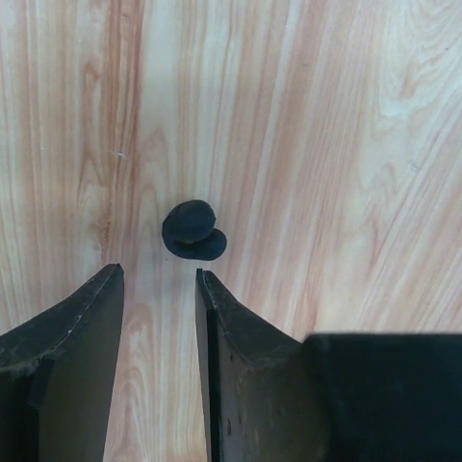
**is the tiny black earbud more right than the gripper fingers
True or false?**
True.

